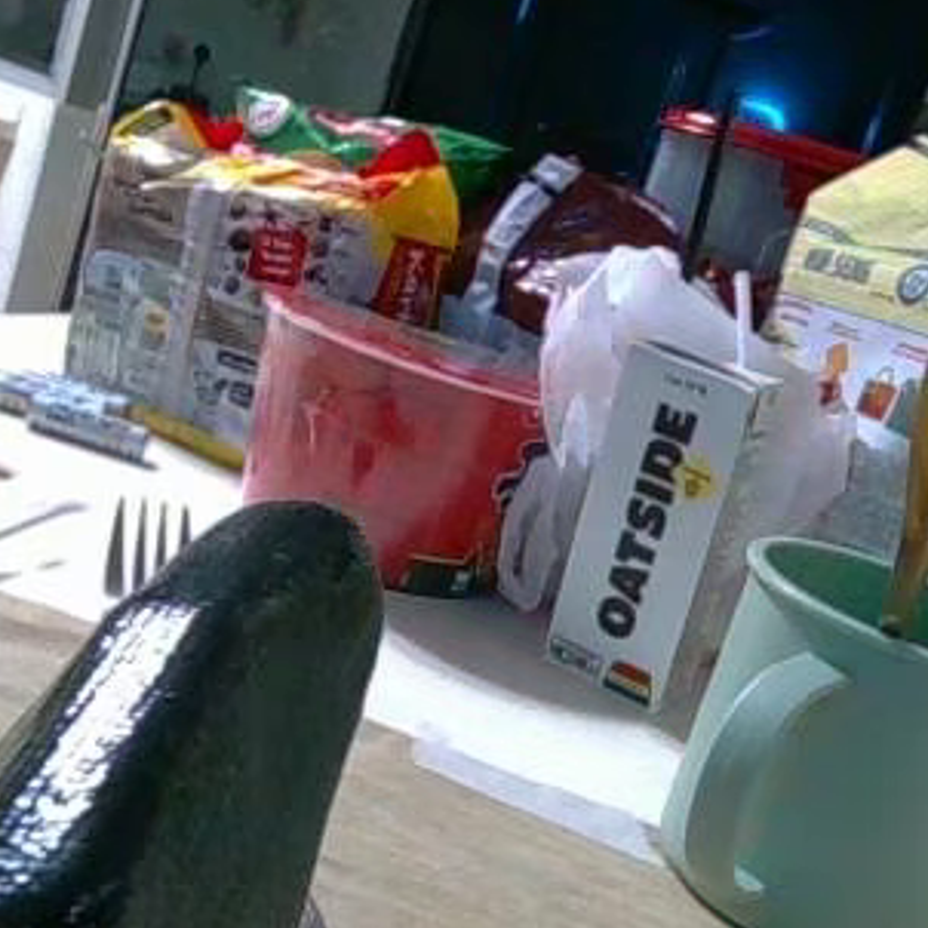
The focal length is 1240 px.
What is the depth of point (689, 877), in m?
0.296
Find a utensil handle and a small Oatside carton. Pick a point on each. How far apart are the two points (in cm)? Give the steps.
Utensil handle: at (791, 689), depth ≈ 25.7 cm
Small Oatside carton: at (659, 539), depth ≈ 40.6 cm
Offset in the image plane ≈ 3.4 cm
Depth offset = 40.6 − 25.7 = 14.9 cm
Total distance = √(offset in the image plane² + depth offset²) = √(3.4² + 14.9²) = 15.3 cm
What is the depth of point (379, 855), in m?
0.268
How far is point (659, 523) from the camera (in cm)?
40.5
